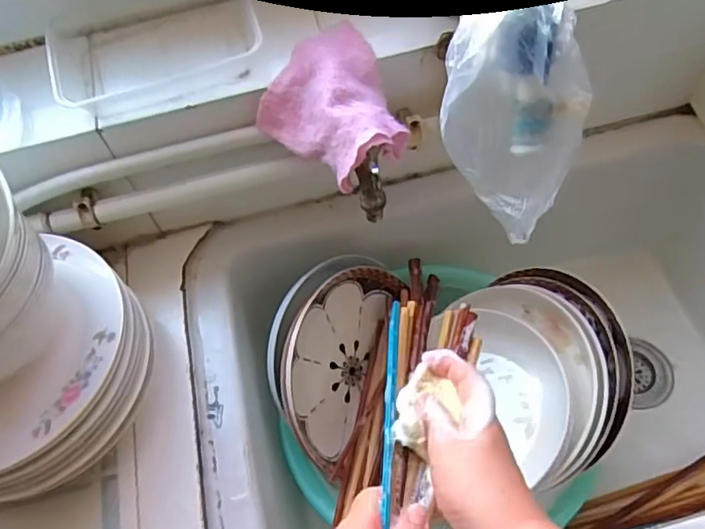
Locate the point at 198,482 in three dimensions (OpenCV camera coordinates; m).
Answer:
(-0.122, 0.173, 0.466)

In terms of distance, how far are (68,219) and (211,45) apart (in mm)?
199

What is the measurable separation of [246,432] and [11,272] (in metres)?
0.220

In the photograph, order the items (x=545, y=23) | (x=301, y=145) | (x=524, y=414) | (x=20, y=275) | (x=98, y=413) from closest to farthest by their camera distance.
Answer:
(x=545, y=23)
(x=20, y=275)
(x=98, y=413)
(x=301, y=145)
(x=524, y=414)

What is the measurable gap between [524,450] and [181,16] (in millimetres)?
514

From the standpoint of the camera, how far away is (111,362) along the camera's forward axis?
0.435 metres

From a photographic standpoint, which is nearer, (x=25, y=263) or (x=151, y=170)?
(x=25, y=263)

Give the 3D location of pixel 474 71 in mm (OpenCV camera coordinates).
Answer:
(81, -129, 391)

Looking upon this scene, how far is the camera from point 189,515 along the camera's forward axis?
45.2cm

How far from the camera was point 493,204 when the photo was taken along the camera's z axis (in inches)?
16.70

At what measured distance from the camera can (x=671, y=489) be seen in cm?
59.2

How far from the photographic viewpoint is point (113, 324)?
17.69 inches

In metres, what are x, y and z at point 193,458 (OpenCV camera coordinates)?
(-0.129, 0.157, 0.476)

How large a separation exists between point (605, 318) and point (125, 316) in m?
0.409

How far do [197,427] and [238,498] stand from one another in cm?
6.8

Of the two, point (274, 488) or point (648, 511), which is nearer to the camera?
point (274, 488)

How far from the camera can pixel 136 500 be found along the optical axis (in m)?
0.461

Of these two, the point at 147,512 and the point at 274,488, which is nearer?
the point at 147,512

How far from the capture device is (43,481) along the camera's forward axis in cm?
42.9

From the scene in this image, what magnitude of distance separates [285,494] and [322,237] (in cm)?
25.6

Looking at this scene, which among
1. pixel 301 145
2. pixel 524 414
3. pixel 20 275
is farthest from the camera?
pixel 524 414

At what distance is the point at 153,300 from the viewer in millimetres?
552

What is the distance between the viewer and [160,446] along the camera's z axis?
0.482m
